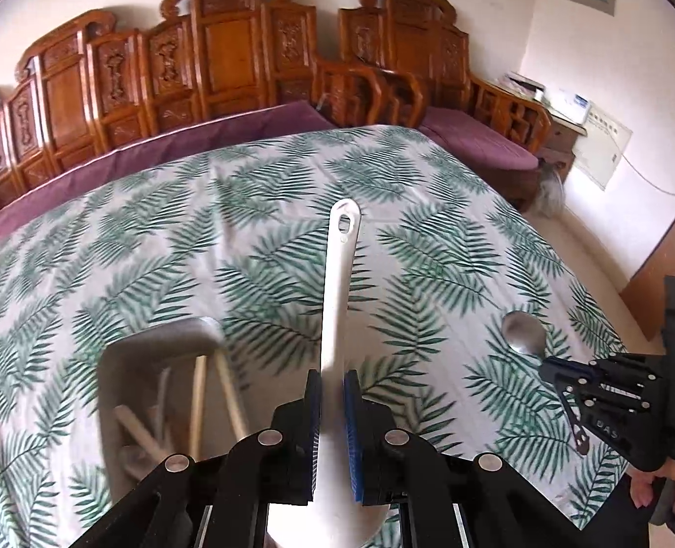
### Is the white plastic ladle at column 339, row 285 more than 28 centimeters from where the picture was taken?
no

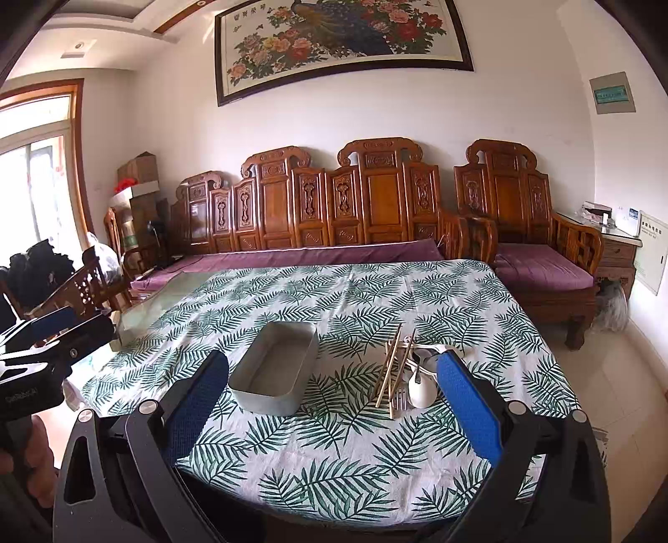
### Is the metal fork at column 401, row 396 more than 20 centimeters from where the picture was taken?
yes

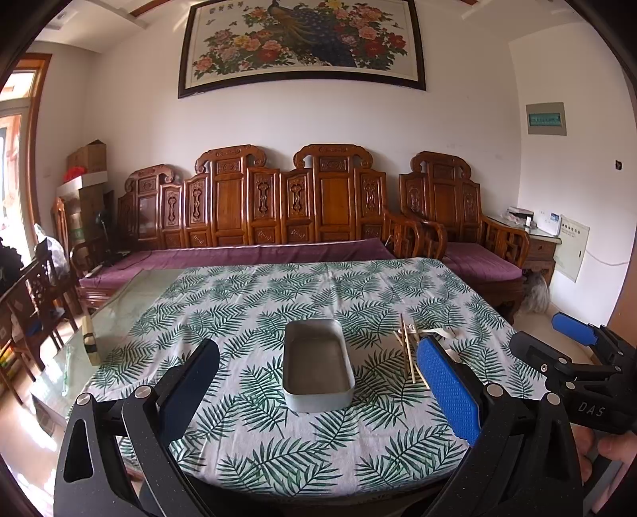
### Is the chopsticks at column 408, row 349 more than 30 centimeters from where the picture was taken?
yes

